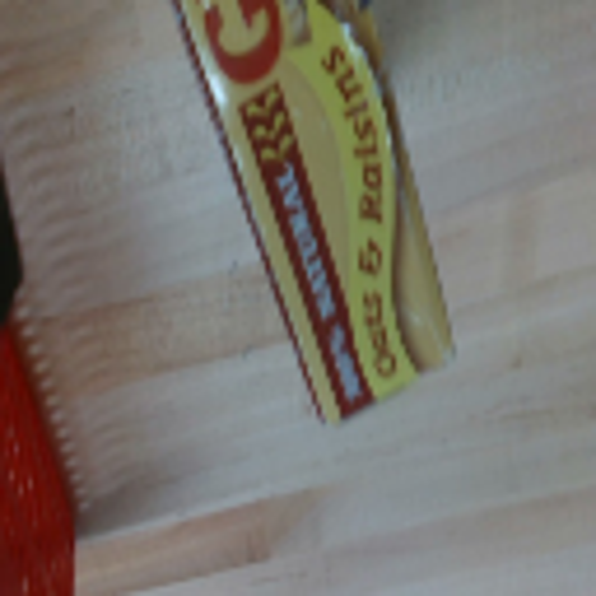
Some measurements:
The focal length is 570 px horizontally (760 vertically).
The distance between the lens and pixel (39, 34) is 22.3 cm.
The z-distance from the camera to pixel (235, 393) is 28.9 cm.
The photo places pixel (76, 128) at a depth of 23.6 cm.
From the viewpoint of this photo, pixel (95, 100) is 23.2 cm away.
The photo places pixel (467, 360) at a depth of 28.7 cm.
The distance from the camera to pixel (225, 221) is 25.3 cm.
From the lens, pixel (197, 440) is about 29.9 cm away.
